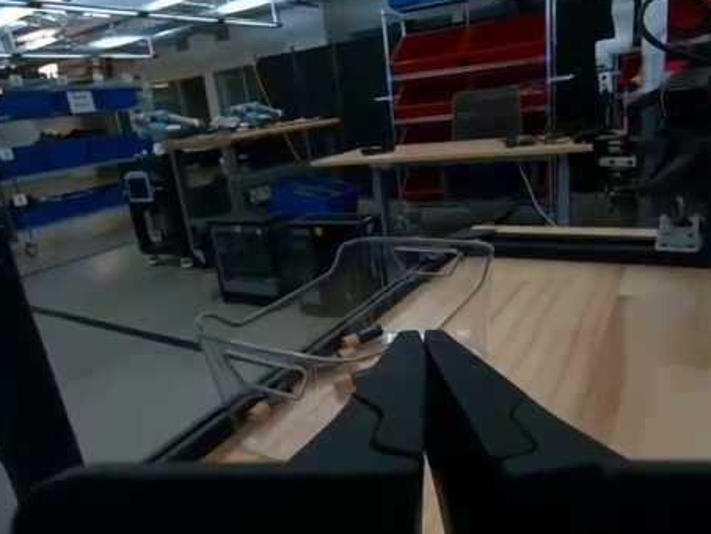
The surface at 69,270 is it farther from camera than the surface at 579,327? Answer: Yes
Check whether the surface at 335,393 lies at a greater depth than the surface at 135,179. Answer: No
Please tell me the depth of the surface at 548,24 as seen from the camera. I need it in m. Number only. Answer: 3.33
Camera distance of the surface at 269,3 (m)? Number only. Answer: 5.29
